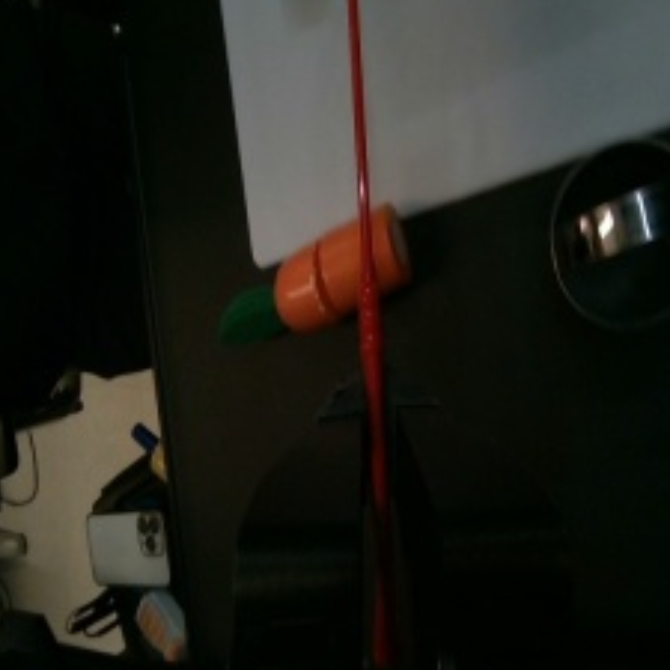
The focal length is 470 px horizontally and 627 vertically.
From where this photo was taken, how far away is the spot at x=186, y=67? Around 328 millimetres
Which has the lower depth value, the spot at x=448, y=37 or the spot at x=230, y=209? The spot at x=448, y=37
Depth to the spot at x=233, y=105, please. Around 309 millimetres
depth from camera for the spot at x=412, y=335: Around 255 millimetres
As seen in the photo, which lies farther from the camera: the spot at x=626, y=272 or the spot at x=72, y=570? The spot at x=72, y=570
